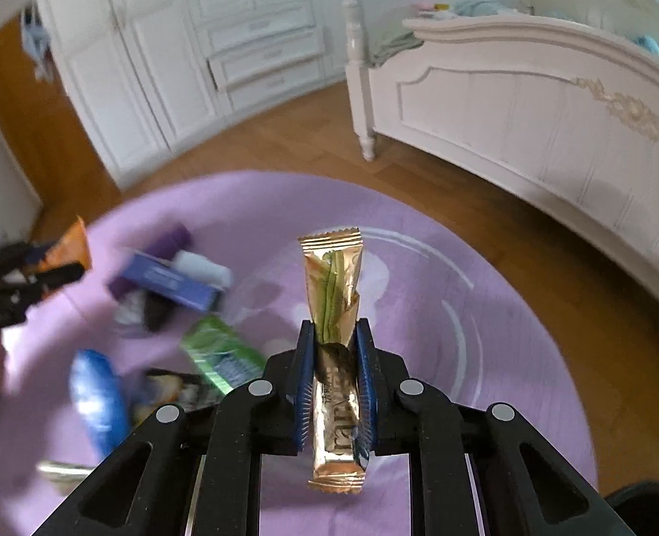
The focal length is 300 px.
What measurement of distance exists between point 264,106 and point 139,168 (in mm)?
1006

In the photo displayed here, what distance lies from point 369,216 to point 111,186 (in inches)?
93.27

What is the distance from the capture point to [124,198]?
5.121ft

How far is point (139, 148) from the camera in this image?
157.3 centimetres

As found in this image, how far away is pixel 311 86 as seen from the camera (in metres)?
2.040

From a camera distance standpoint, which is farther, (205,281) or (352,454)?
(205,281)

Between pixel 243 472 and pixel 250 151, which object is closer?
pixel 243 472

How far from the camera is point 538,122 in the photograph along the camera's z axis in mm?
570

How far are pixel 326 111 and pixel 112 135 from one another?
141.6 centimetres

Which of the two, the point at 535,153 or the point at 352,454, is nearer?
the point at 352,454

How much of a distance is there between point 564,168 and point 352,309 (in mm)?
829

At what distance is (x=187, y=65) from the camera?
1428 mm

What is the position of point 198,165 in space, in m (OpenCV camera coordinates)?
(-0.780, -0.608, 1.589)

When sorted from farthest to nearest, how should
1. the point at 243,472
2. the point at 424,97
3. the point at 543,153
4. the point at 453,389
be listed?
the point at 424,97 → the point at 543,153 → the point at 453,389 → the point at 243,472

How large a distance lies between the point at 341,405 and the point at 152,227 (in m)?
0.241

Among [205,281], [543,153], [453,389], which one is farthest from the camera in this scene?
[543,153]

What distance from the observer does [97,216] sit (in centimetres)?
151.0

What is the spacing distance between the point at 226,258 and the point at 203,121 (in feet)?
6.551

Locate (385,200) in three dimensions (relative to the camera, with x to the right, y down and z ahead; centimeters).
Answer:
(3.9, -4.7, 20.2)

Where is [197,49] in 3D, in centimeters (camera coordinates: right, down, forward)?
(-85.0, -138.5, 139.0)

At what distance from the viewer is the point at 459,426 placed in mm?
63

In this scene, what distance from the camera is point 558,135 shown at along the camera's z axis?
542mm

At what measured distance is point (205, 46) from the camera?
140.9 centimetres
